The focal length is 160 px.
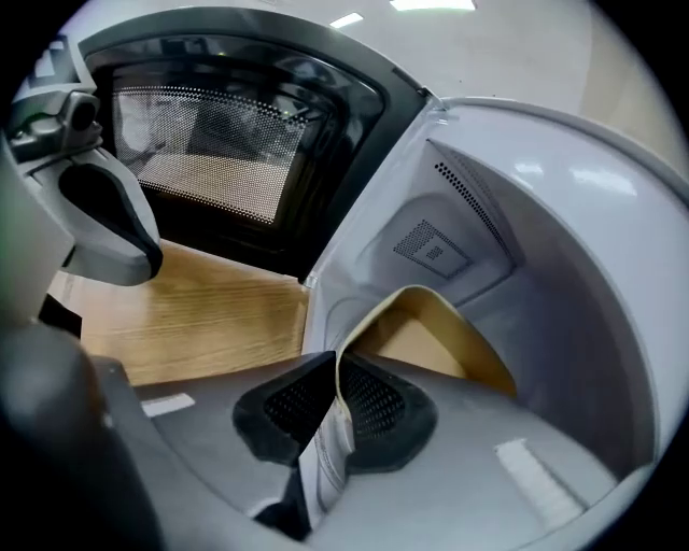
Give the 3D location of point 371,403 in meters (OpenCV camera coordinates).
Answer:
(0.016, 0.073, 0.074)

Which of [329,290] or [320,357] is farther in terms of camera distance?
[329,290]

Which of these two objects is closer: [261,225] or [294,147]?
[294,147]

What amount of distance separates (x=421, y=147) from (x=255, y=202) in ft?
0.50

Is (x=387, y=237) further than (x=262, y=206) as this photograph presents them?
Yes

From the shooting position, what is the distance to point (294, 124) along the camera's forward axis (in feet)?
0.30

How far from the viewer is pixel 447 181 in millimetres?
100

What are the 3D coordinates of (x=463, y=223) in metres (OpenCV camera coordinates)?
(0.126, -0.050, 0.143)

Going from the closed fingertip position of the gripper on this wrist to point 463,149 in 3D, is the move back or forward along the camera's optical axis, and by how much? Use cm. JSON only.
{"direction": "back", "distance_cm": 5.5}

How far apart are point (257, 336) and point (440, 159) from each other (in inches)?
9.55

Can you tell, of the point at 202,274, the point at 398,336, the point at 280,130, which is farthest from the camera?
the point at 202,274

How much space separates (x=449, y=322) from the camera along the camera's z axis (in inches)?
5.08

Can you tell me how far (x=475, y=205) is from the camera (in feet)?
0.37

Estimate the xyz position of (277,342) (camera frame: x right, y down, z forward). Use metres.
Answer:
(-0.079, 0.086, 0.178)

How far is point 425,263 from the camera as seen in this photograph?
21.4 centimetres

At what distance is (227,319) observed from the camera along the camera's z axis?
162 mm

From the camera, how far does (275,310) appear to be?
0.650 feet

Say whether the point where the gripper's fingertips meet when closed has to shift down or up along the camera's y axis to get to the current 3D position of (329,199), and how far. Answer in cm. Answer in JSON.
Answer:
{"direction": "up", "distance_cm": 11.6}

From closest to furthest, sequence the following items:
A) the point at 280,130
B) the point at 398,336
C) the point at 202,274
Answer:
the point at 280,130, the point at 398,336, the point at 202,274

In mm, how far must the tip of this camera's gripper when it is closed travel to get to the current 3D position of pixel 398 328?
68

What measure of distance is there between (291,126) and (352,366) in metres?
0.17

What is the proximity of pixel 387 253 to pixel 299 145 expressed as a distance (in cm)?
14.6

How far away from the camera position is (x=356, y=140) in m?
0.10

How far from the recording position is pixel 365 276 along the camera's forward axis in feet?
0.66

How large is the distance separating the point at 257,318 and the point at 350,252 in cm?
13.7

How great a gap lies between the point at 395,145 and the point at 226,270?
23.0 centimetres

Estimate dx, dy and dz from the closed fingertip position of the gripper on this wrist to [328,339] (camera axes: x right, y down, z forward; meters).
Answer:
(-0.008, 0.019, 0.056)
